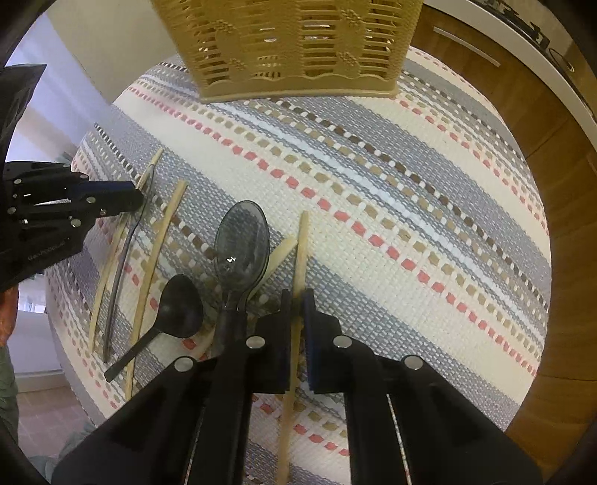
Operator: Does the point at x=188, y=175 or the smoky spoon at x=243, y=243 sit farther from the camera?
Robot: The point at x=188, y=175
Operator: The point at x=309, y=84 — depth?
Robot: 15.6 cm
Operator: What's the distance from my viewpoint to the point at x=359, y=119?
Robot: 15.8 cm
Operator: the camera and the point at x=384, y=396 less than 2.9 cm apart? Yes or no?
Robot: No
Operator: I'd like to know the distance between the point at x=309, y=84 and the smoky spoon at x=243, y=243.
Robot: 13.9 cm
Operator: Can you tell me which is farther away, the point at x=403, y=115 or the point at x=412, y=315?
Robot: The point at x=403, y=115
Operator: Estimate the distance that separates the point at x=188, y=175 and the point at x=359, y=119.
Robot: 14.0 cm
